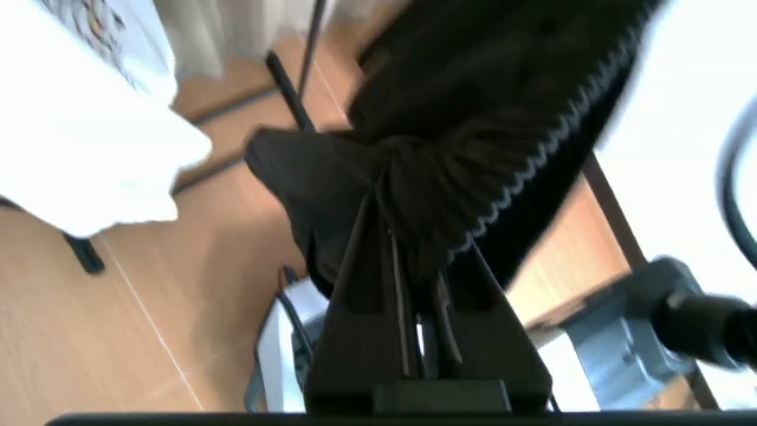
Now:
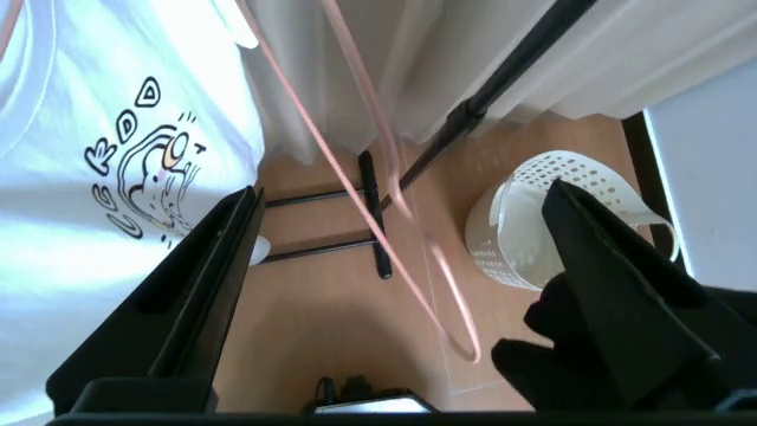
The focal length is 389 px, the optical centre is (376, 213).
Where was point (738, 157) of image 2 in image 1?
out of view
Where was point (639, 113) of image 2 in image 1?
out of view
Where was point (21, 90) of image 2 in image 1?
out of view
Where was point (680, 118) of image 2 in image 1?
out of view
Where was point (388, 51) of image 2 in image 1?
out of view
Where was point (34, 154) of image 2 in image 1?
out of view
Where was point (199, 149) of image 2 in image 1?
[118, 22]
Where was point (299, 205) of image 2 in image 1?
[224, 117]
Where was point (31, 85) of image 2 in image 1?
out of view
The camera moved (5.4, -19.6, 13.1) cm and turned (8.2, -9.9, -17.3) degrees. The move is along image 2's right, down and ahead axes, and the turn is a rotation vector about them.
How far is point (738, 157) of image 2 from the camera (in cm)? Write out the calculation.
Same point in image 1: out of view, so can't triangulate
Depth by eye ~ 104.5 cm
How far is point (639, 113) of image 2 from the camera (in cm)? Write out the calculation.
Same point in image 1: out of view, so can't triangulate
Depth by eye ~ 132.7 cm
